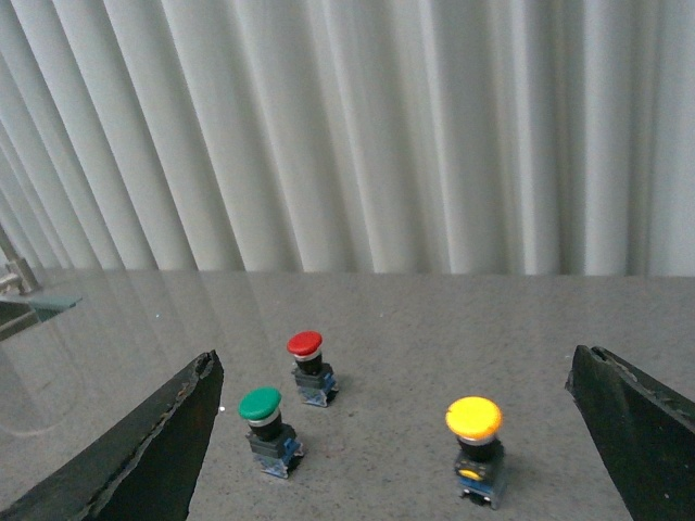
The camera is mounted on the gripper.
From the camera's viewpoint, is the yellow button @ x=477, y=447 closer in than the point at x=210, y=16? yes
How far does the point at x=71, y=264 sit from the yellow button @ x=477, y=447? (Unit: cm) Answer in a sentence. In the real scene, the yellow button @ x=477, y=447 and the point at x=71, y=264 are separated by 132.1 centimetres, point to point.
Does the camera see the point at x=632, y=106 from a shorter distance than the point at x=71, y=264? yes
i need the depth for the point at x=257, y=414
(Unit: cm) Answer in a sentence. The point at x=257, y=414 appears at a camera distance of 36.4 centimetres.
